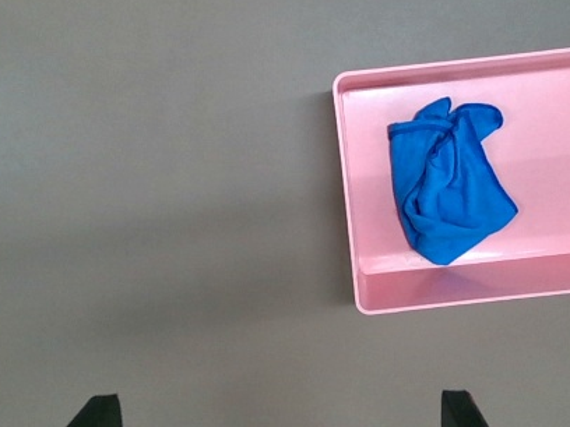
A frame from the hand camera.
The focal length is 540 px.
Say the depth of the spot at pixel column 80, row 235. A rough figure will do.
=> 66 cm.
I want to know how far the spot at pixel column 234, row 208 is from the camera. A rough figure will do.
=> 64 cm.
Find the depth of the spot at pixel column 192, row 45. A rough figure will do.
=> 61 cm.
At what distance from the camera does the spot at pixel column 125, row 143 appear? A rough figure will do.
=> 63 cm.
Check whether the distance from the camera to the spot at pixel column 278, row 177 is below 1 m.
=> Yes.
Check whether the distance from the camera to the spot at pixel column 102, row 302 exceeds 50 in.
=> No.
